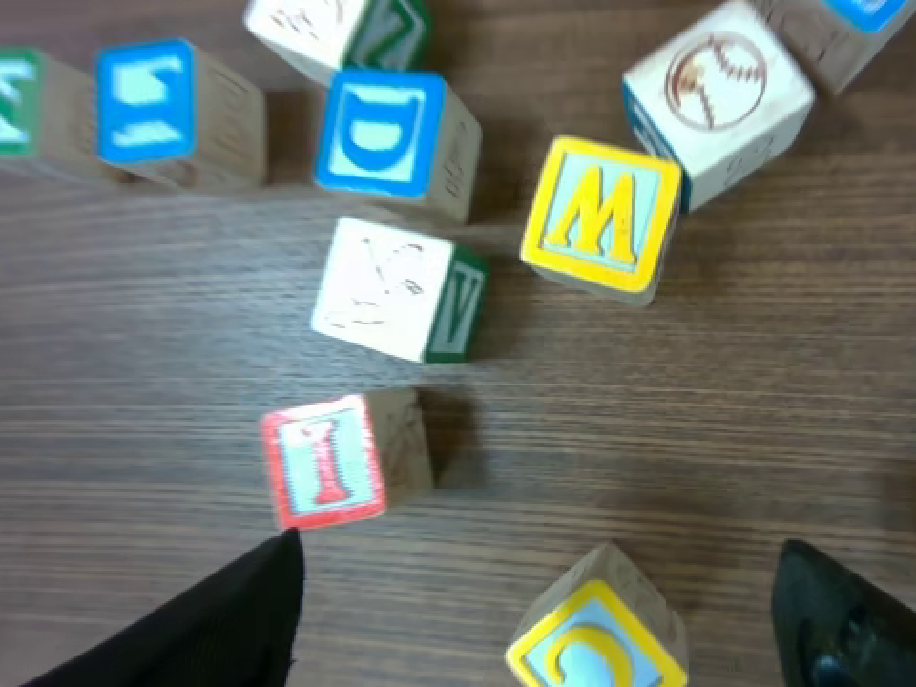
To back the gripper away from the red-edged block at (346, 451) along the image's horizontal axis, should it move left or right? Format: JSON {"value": "right"}
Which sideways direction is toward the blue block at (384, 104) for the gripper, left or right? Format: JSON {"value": "left"}
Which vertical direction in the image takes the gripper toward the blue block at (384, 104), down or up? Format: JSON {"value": "up"}
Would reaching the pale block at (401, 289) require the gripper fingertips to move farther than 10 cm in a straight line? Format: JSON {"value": false}
